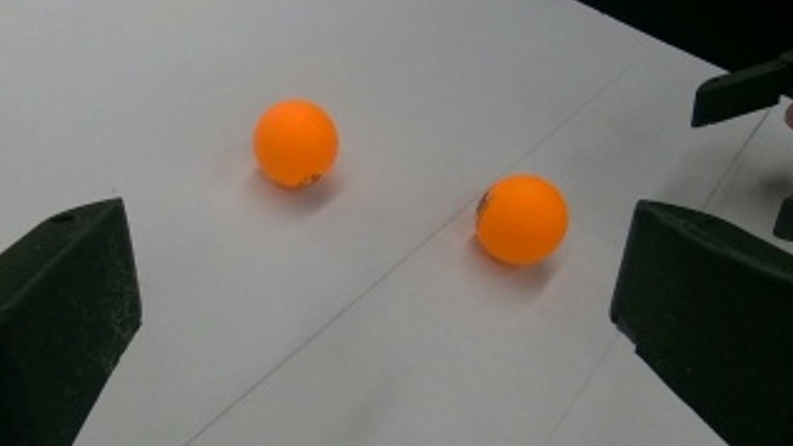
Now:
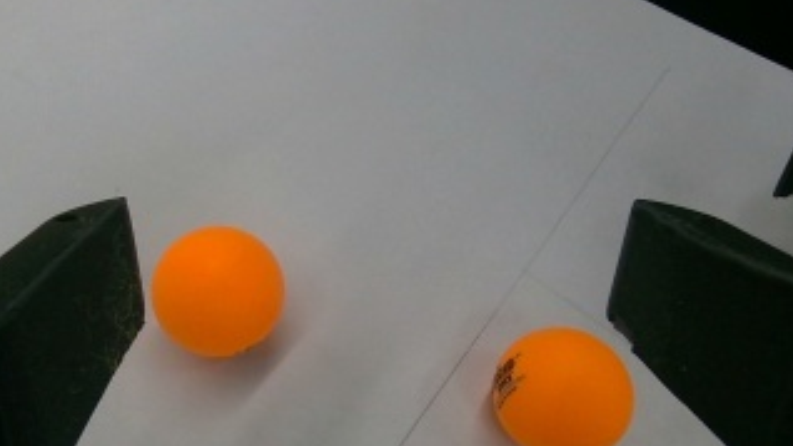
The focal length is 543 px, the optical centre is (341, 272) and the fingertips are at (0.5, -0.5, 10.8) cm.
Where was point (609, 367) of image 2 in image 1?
[552, 198]
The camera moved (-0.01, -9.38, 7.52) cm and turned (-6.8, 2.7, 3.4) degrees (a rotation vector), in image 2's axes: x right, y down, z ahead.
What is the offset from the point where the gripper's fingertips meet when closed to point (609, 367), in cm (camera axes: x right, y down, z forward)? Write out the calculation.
Same point in image 1: (552, 198)
Lens distortion: small
Corrected for the turn = (552, 198) rotated by (6.8, -2.7, -3.4) degrees = (521, 121)
Disparity in y = 121 - 367 = -246 px
Pixels from centre = 121 - 272 = -151 px
Depth = (focal length · move down - pixels from centre · move ahead) / disparity = (543 · (-9.38) - (-151) · 7.52) / (-246) = (-5093.34 - (-1135.52)) / (-246) = -3957.82 / (-246) = 16.1 cm
Right of the camera = (x - centre x) · depth / focal length = (609 - 341) · 16.1 / 543 = 7.9 cm
Down from the camera = (y - centre y) · depth / focal length = (367 - 272) · 16.1 / 543 = 2.8 cm
From the fingertips = (right, down, depth) - fingertips = (7.9, 2.8, 16.1) - (0.5, -0.5, 10.8) = (7.4, 3.3, 5.3) cm
Between the fingers? no
